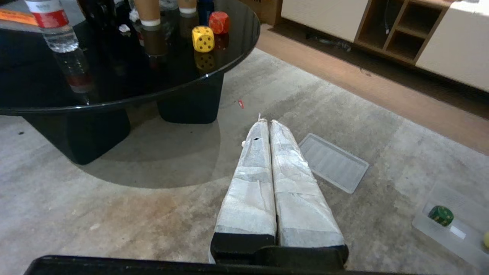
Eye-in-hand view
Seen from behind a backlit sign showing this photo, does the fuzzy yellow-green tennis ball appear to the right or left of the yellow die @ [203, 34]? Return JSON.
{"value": "left"}
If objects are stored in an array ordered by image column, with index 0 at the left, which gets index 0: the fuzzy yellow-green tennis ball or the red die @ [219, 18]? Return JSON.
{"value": "the red die"}
